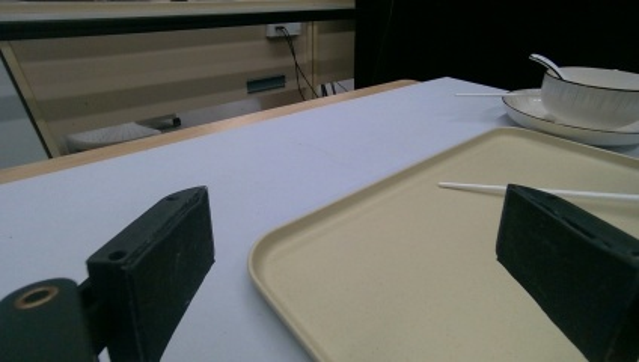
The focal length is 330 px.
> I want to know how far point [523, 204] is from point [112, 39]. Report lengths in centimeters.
137.8 cm.
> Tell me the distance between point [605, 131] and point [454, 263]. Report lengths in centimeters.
27.7 cm.
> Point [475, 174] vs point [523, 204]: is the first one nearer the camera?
No.
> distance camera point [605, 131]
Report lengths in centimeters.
35.2 cm.
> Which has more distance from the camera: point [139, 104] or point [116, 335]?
Point [139, 104].
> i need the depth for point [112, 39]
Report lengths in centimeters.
111.7 cm.
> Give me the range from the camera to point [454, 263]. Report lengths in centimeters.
22.1 cm.
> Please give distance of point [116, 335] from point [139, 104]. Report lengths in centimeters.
140.2 cm.
